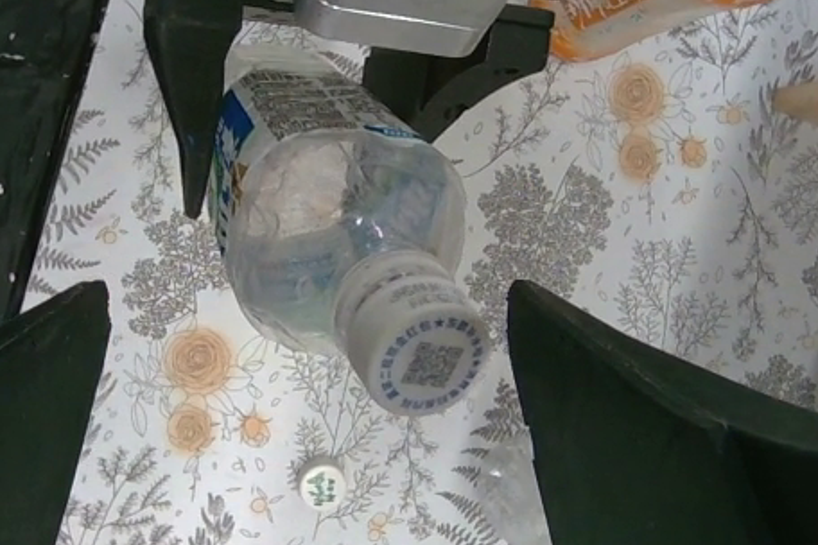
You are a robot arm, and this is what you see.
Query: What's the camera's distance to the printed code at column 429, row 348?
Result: 148 mm.
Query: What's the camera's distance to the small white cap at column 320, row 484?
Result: 425 mm.
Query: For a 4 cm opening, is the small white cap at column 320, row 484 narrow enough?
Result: Yes.
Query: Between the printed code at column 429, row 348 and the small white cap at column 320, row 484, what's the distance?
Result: 310 mm.
